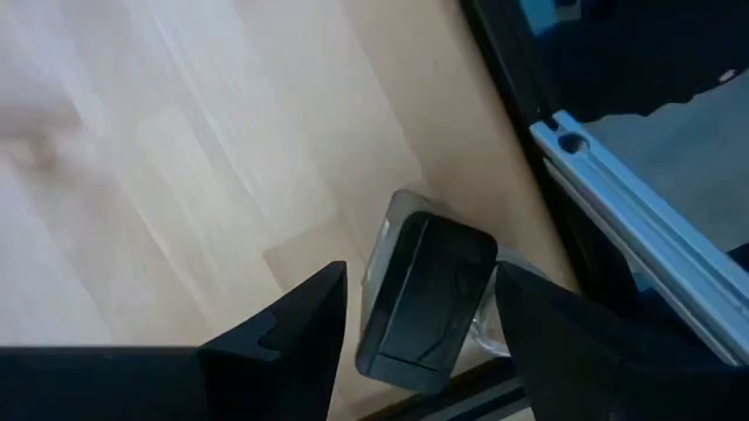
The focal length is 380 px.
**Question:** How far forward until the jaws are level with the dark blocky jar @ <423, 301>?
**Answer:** about 0.3 in

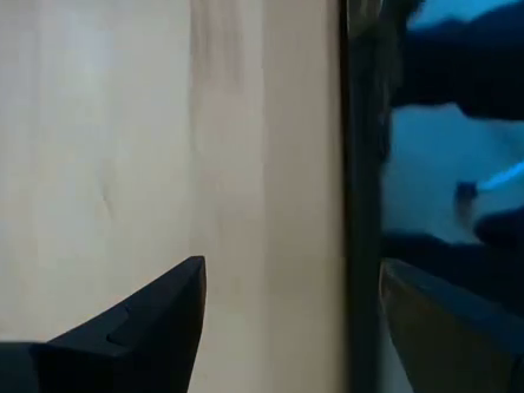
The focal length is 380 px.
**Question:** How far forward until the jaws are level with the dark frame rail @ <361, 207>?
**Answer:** about 5.3 in

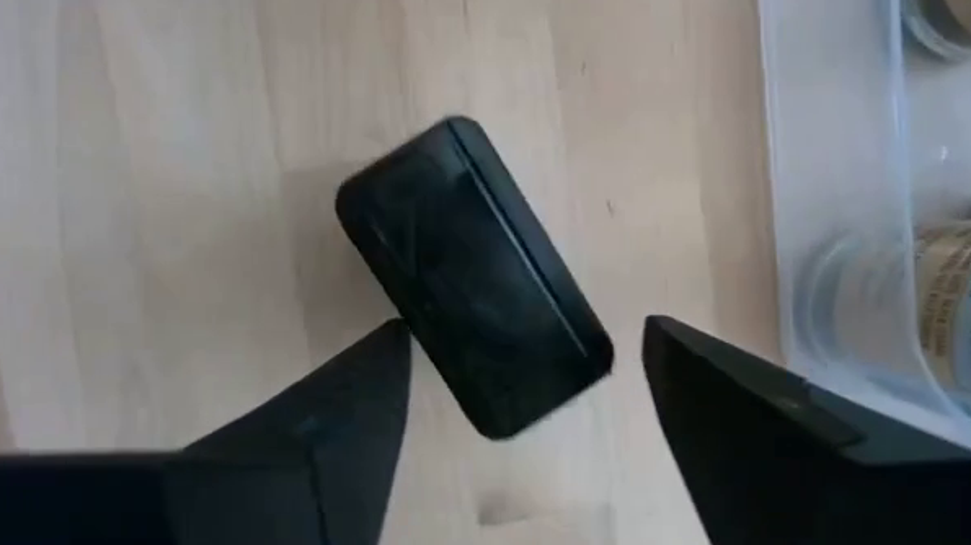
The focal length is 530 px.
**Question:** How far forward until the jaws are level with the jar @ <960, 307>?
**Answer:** about 0.9 in

